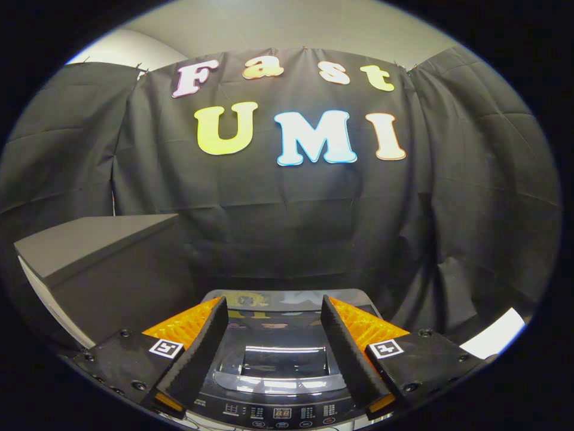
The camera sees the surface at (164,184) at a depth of 81.8 cm.
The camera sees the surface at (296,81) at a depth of 79.5 cm.
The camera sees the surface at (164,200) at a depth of 82.8 cm.
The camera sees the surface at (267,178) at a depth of 85.5 cm.
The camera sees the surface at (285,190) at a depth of 85.4 cm.
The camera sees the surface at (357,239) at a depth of 86.8 cm.
